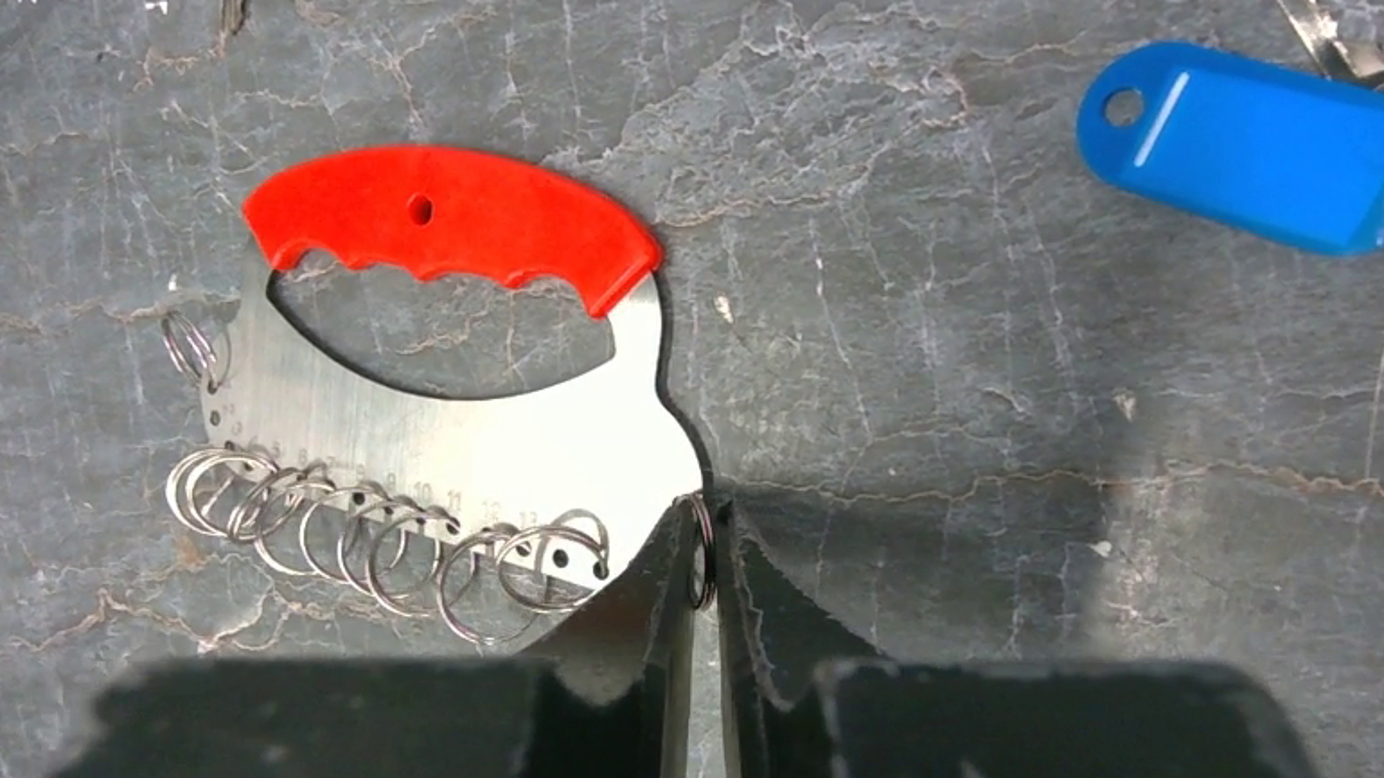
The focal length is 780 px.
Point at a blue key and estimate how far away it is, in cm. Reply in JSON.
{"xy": [1259, 144], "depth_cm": 11.1}
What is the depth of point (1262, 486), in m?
0.119
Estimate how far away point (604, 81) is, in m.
0.158
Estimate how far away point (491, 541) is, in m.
0.178
